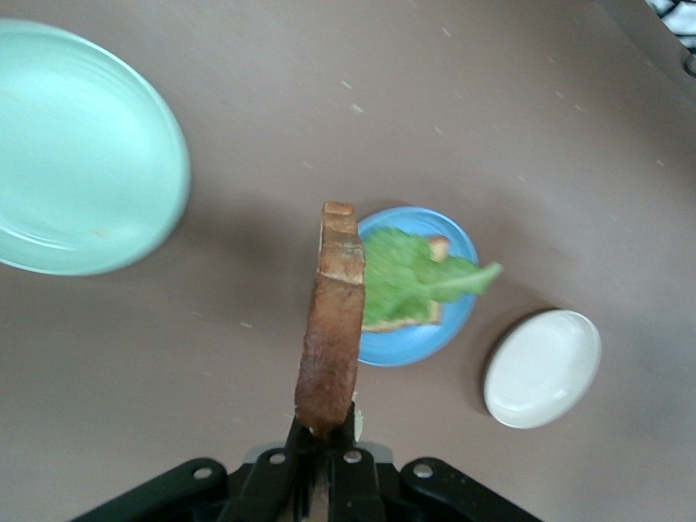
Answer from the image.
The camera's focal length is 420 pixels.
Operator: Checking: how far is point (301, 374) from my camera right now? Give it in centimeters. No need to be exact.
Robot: 13
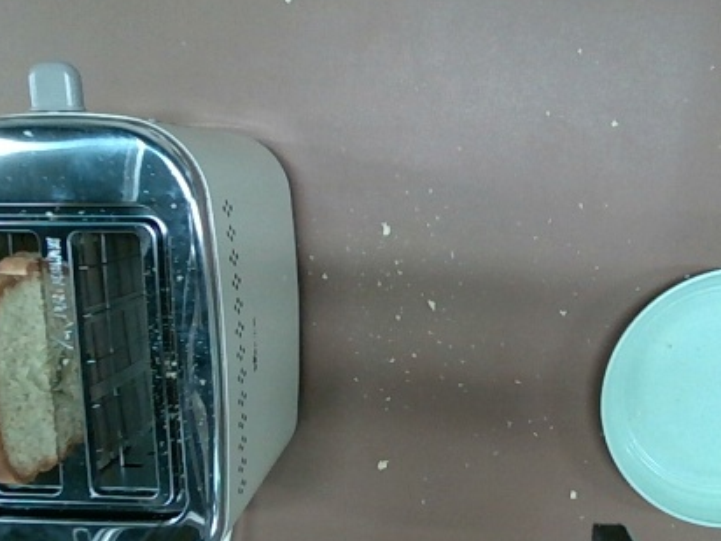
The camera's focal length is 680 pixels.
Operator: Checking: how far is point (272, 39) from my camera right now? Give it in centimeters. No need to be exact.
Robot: 50
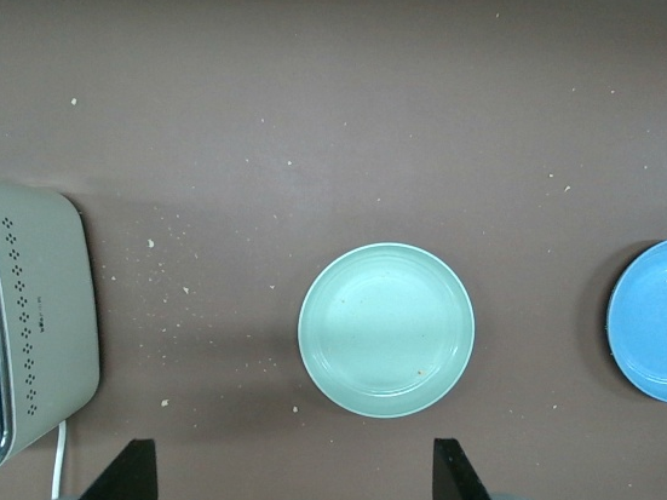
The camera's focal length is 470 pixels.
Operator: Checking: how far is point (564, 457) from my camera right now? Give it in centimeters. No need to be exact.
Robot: 56
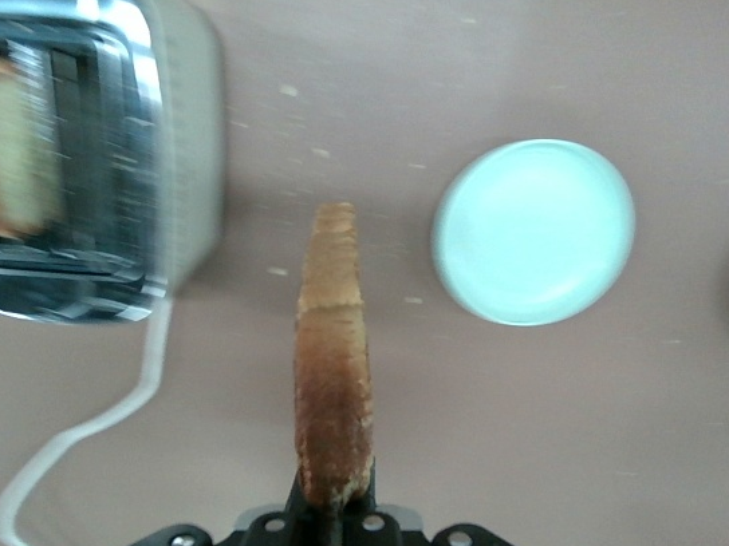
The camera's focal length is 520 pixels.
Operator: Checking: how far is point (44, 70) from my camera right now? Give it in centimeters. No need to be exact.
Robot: 32
